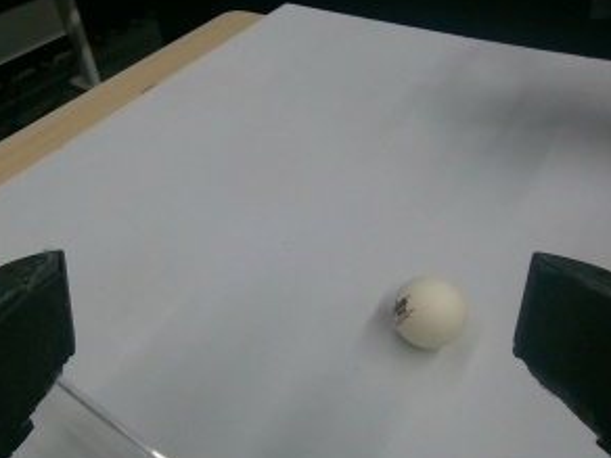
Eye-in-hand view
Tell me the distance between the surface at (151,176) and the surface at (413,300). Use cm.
about 24.6 cm
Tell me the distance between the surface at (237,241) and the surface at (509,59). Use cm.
about 39.6 cm
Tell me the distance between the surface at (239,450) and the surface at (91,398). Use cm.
about 9.0 cm
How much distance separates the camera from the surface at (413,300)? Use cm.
about 25.2 cm
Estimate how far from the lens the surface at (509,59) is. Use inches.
about 21.1 in
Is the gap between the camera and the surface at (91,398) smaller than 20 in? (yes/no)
yes
